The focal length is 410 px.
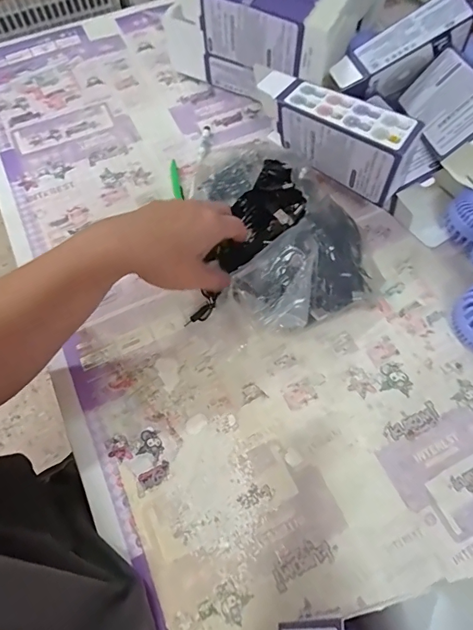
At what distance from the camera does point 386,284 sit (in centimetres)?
44.7

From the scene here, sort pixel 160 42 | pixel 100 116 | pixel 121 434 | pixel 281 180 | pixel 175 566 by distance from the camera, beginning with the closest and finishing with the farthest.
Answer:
pixel 175 566, pixel 121 434, pixel 281 180, pixel 100 116, pixel 160 42

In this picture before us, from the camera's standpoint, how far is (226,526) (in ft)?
1.14

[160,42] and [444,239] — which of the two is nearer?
[444,239]

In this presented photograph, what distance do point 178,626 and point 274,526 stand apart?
0.10 metres

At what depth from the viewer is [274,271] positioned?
37.9cm

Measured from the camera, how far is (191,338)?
418mm

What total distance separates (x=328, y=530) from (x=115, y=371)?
0.24m

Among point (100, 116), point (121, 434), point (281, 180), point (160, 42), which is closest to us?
point (121, 434)

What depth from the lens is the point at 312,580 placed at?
33.0 cm

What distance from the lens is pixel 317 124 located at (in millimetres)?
401

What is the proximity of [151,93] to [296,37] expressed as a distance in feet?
0.72

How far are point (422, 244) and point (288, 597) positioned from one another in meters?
0.38

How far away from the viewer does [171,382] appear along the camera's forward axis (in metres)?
0.40

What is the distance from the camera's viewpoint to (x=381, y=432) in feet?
1.25

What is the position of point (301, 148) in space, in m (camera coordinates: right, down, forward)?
(0.069, -0.176, 0.438)

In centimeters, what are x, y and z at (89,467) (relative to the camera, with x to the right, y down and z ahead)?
(-13.1, 13.6, 36.8)

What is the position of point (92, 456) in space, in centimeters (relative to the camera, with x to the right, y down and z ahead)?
(-12.9, 12.8, 37.1)

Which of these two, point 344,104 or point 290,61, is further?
point 290,61

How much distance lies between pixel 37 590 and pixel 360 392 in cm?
29.5

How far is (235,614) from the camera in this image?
0.32 metres

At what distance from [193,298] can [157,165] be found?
199 mm

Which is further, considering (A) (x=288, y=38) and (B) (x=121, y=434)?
(A) (x=288, y=38)
